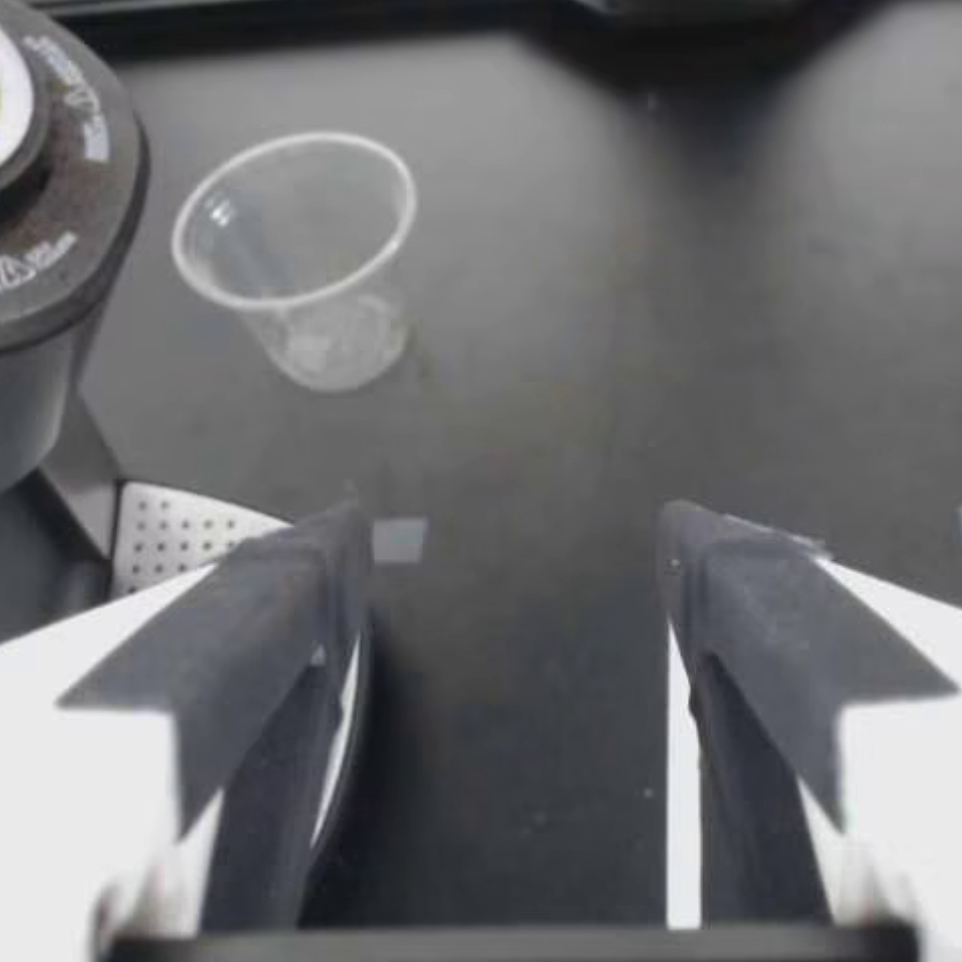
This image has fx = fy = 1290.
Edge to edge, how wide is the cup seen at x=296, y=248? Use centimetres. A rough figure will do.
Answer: 9 centimetres
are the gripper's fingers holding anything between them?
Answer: no, the fingers are open with nothing held between them.
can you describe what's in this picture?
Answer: a gripper with two dark-tipped white fingers is open over a dark surface, with a clear plastic cup and part of a grey machine with a perforated tray on the left.
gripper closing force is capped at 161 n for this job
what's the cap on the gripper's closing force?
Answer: 161 n
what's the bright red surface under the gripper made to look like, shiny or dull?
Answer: it's not red, it's dark grey or black
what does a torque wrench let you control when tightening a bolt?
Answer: how much torque is applied
